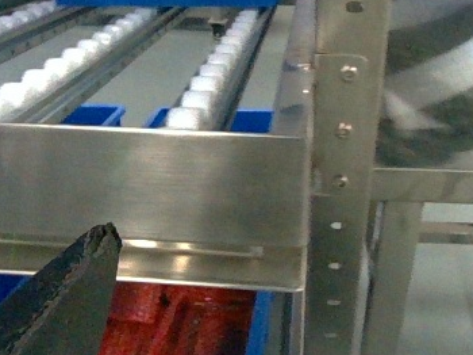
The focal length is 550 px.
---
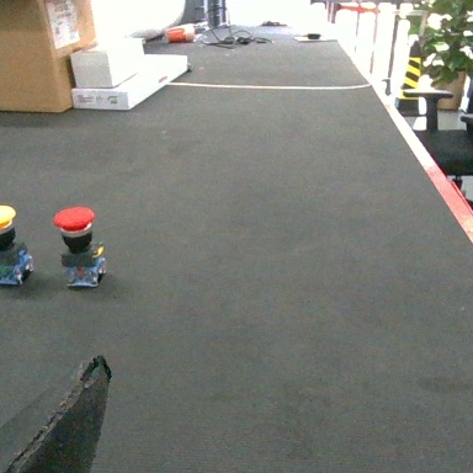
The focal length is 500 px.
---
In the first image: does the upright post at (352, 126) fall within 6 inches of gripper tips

nope

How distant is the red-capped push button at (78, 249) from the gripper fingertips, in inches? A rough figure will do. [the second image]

17

